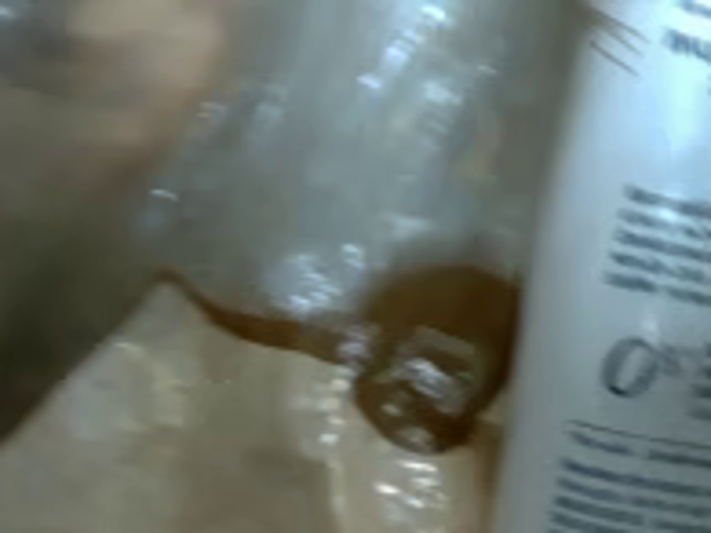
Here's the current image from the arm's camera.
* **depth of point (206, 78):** 12.7 cm
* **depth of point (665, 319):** 10.3 cm
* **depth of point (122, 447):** 13.5 cm
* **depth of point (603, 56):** 10.4 cm
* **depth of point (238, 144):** 12.8 cm
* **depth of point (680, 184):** 10.1 cm
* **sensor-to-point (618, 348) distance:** 10.5 cm
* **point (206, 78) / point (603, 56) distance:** 4.2 cm
